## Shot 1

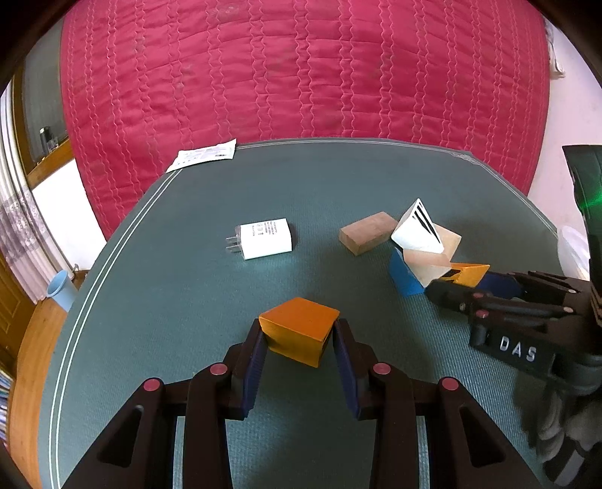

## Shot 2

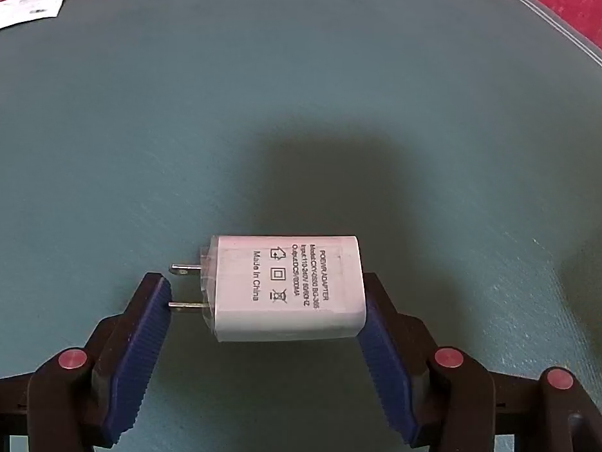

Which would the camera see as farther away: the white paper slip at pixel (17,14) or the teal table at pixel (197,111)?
white paper slip
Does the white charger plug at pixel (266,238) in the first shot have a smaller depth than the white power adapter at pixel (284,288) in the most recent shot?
no
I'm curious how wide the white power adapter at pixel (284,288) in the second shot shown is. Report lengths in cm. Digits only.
3.1
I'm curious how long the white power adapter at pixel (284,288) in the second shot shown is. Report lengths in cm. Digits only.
4.7
